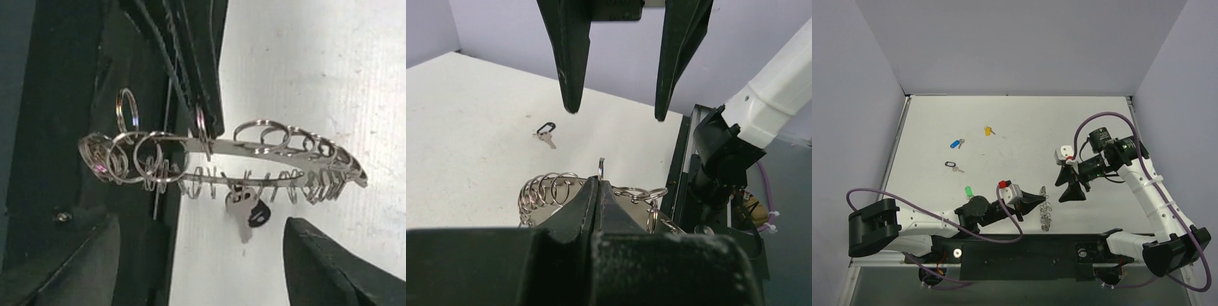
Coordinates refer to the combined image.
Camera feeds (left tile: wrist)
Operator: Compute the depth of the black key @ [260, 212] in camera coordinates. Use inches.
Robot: Depth: 14.8 in.
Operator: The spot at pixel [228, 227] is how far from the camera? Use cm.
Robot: Looks like 38.0 cm.
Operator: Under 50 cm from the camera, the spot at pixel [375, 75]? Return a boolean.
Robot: True
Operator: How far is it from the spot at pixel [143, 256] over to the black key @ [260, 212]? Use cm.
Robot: ~10.4 cm
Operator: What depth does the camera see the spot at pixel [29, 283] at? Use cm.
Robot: 9.0 cm or so.
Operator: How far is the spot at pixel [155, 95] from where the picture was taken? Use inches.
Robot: 16.1 in.
